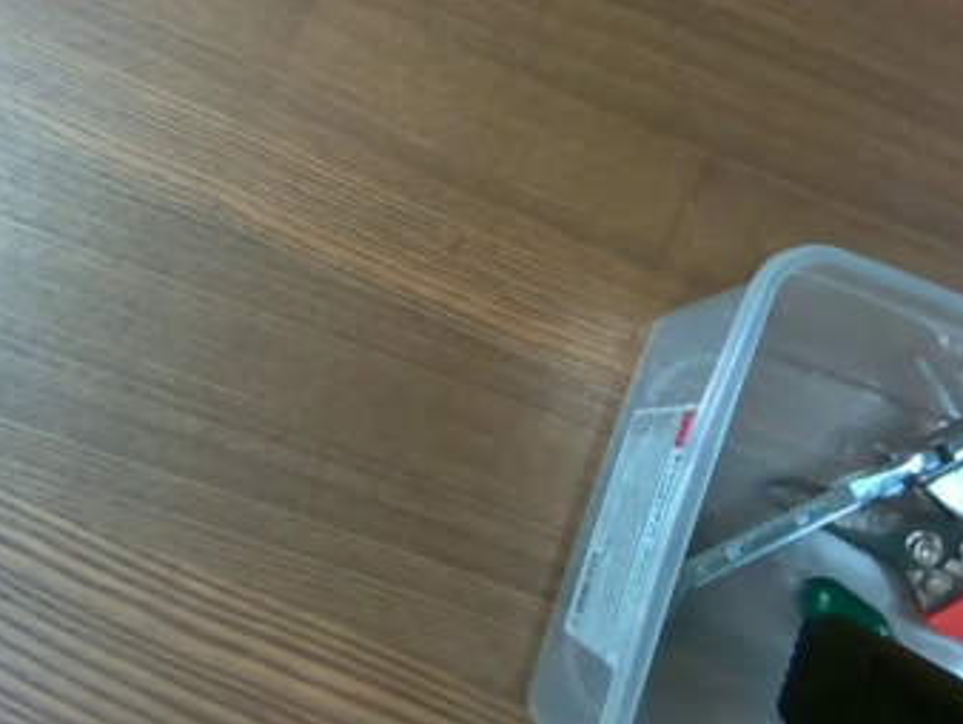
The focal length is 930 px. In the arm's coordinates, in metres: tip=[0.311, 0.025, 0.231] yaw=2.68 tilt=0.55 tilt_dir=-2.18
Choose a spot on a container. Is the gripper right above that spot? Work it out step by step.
Container: at (807, 369)
Going straight down, the gripper lands at: (295, 482)
Offset right in the image ≈ 0.198 m
Offset up in the image ≈ 0.044 m
Image right, in the arm's axes = (cos(yaw), sin(yaw)) = (cos(2.68), sin(2.68)) = (-0.895, 0.445)
Image up, in the arm's axes = (-sin(yaw), cos(yaw)) = (-0.445, -0.895)
Move = offset right · image right + offset up · image up = 0.198 · (-0.895, 0.445) + 0.044 · (-0.445, -0.895) = (-0.197, 0.049) m
Target = tip + move = (0.311, 0.025) + (-0.197, 0.049) = (0.114, 0.074) m
Length of the move = √((-0.197)² + 0.049²) = 0.203 m
Lined up (within 0.02 m)? 0.203 ≥ 0.02, so no
